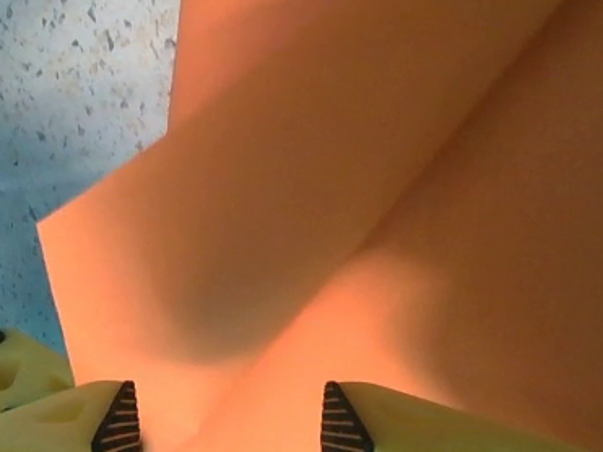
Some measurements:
<question>How far is the spot at pixel column 44, row 147 from where the picture was taken, in inches? Answer in JSON.</question>
<answer>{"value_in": 6.6}</answer>
<question>Report the depth value at the spot at pixel column 26, row 218. Measure in inches. Answer in JSON.</question>
<answer>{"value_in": 7.3}</answer>
<question>depth from camera for the spot at pixel column 338, row 321
Measure in inches. Answer in JSON.</question>
<answer>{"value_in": 4.3}</answer>
<question>Which one is more distant from the lens: the spot at pixel column 555, row 200 or the spot at pixel column 257, row 143? Answer in JSON.</question>
<answer>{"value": "spot at pixel column 257, row 143"}</answer>
<question>I want to know how far the spot at pixel column 555, row 200 is from the spot at pixel column 99, row 143. Measure in inches. Answer in JSON.</question>
<answer>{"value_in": 4.1}</answer>
<question>What's the camera depth reading for the spot at pixel column 386, row 434, in inches? Answer in JSON.</question>
<answer>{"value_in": 2.9}</answer>
